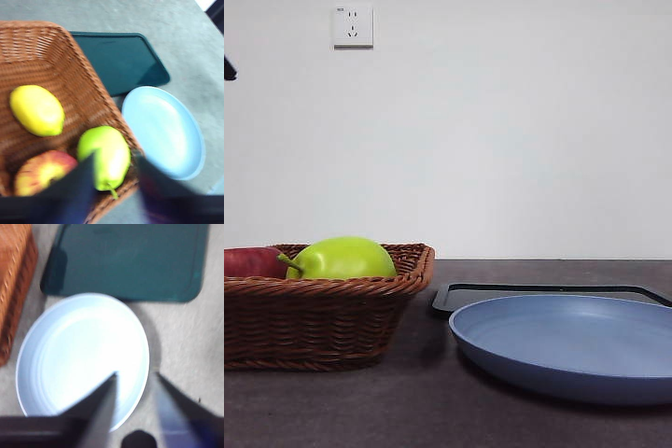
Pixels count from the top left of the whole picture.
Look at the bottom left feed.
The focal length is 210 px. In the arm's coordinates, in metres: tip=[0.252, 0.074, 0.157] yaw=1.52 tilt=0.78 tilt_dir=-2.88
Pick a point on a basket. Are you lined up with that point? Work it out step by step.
Basket: at (16, 294)
Going straight down, the gripper lands at: (170, 401)
Offset right in the image: about -0.229 m
Offset up in the image: about 0.160 m
Image right, in the arm's axes = (cos(yaw), sin(yaw)) = (cos(1.52), sin(1.52)) = (0.051, 0.999)
Image up, in the arm's axes = (-sin(yaw), cos(yaw)) = (-0.999, 0.051)
Move = offset right * image right + offset up * image up = -0.229 * (0.051, 0.999) + 0.160 * (-0.999, 0.051) = (-0.172, -0.221) m
New position = tip + move = (0.252, 0.074) + (-0.172, -0.221) = (0.080, -0.147) m
Distance to move = sqrt((-0.172)^2 + (-0.221)^2) = 0.280 m
Lined up (within 0.02 m)? 0.280 >= 0.02, so no
